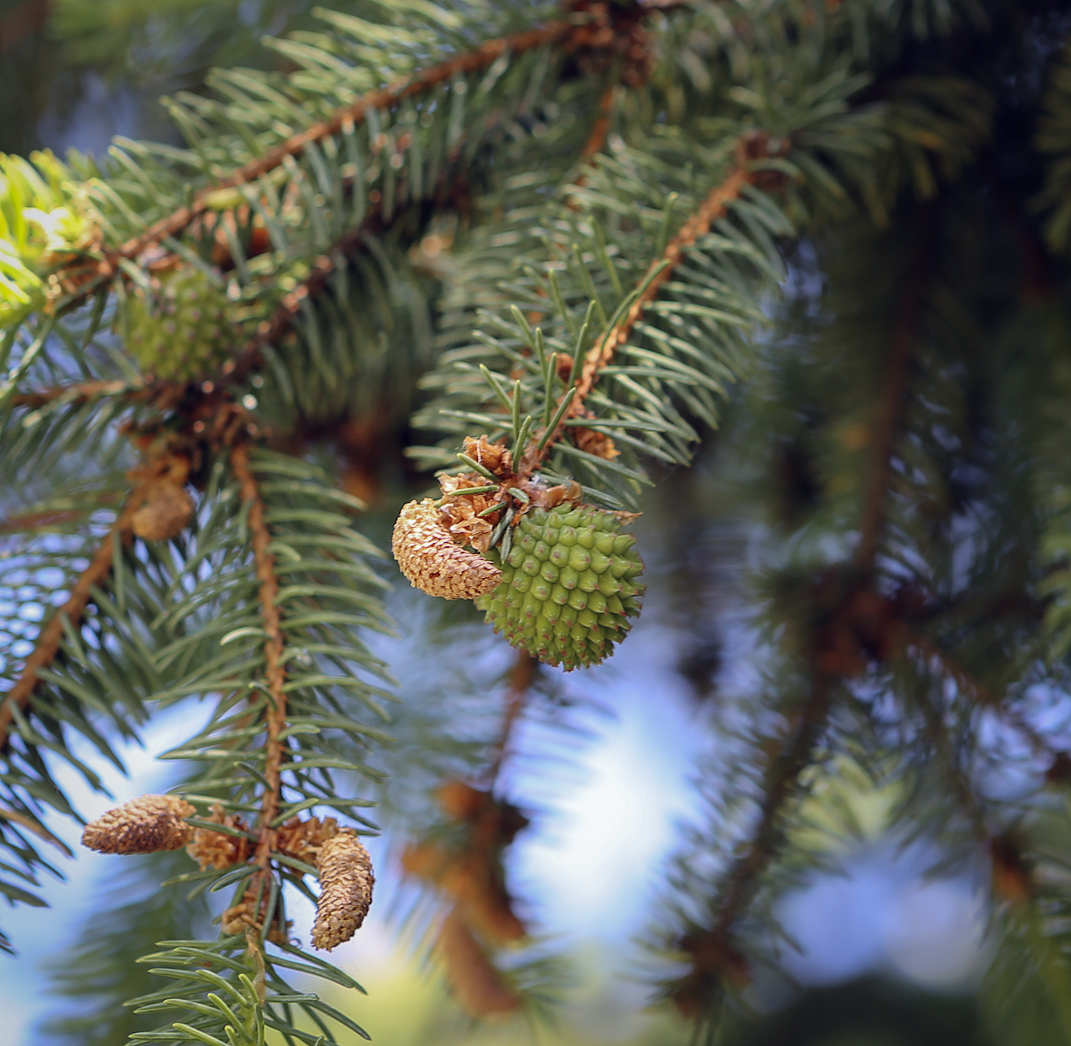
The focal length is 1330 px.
object width the green pine cone at (x=565, y=585):
2.7 cm
real-world larger the brown dried cone at (x=342, y=890)/the brown twig at (x=345, y=121):
the brown twig
the brown dried cone at (x=342, y=890) span across:
0.8 cm
